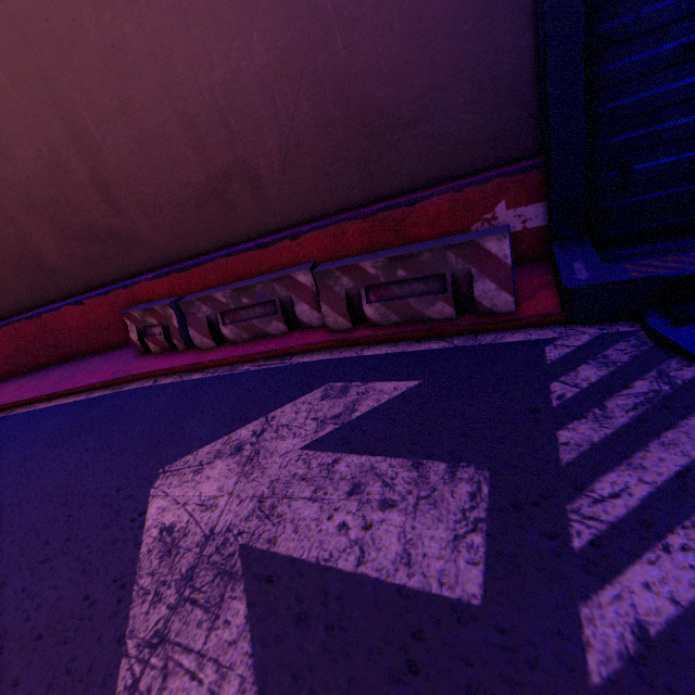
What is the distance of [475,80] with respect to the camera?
4.55 metres

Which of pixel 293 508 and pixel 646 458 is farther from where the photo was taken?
pixel 293 508

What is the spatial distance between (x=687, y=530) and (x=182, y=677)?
288cm

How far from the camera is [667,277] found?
3102 millimetres

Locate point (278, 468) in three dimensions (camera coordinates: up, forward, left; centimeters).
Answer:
(-111, 318, 63)

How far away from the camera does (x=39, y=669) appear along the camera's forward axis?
2.27 m

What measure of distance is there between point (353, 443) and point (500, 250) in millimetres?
2587

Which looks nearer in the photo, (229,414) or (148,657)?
(148,657)

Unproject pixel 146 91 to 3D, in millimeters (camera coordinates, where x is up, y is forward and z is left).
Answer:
(4214, 5727, 3320)

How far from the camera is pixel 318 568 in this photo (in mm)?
2268

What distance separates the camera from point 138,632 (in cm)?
228

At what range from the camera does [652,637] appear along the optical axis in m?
1.53

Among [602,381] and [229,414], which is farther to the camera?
[229,414]

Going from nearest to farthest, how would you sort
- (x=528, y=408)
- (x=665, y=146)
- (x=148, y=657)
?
(x=148, y=657)
(x=528, y=408)
(x=665, y=146)

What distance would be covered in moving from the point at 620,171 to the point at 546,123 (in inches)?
42.4

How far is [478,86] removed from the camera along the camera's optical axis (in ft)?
15.0

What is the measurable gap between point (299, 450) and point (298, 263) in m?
3.75

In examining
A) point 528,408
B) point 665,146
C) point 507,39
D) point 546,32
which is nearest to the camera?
point 528,408

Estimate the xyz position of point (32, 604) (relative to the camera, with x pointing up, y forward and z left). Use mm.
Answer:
(-2022, 2736, 2484)

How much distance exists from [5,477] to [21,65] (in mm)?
6683

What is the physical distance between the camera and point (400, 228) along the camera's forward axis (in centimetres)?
532

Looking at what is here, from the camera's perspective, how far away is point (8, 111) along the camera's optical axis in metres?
6.27

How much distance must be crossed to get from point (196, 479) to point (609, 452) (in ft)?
11.4
